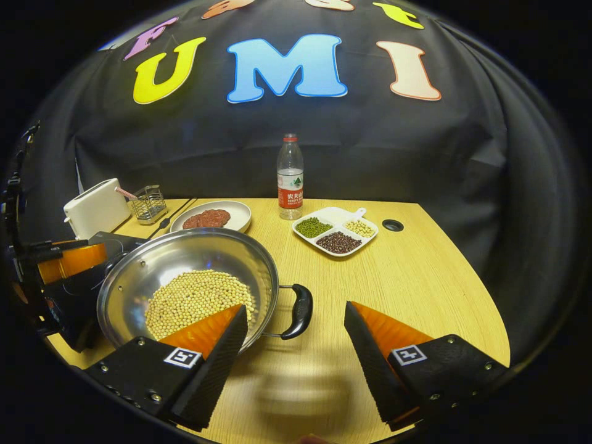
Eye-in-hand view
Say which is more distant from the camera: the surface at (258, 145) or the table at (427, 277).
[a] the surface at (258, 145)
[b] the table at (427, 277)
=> a
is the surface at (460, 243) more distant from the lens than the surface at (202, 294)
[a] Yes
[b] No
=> a
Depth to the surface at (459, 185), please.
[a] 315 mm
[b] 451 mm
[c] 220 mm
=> b
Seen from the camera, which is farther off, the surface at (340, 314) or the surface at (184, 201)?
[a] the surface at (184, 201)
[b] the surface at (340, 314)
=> a
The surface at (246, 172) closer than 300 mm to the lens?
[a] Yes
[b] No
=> b
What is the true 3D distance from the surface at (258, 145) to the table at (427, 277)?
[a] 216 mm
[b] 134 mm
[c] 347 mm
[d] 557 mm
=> d
